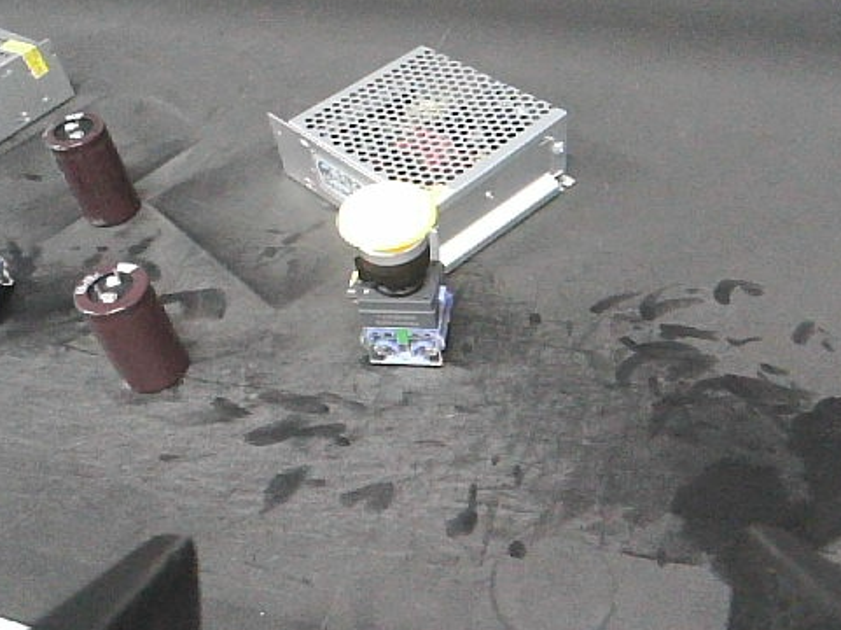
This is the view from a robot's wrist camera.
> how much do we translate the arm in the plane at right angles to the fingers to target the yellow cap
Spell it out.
Three centimetres left / one centimetre up.
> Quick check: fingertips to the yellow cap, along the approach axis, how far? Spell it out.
Twenty-three centimetres.
